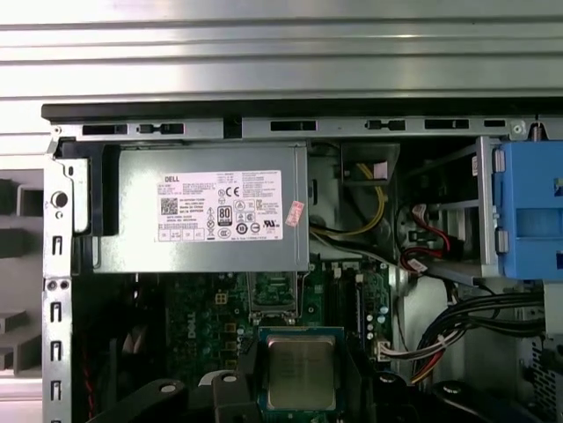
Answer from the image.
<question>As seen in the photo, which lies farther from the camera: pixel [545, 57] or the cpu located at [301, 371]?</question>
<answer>Pixel [545, 57].</answer>
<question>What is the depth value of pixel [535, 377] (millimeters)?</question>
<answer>Around 354mm.</answer>
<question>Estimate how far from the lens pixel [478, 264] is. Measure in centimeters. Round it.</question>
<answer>Around 24cm.</answer>
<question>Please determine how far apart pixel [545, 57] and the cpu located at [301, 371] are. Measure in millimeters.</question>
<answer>Around 431mm.</answer>
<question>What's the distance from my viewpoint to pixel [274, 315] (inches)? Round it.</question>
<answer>Around 14in.</answer>
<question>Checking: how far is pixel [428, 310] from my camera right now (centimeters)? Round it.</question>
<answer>Around 36cm.</answer>
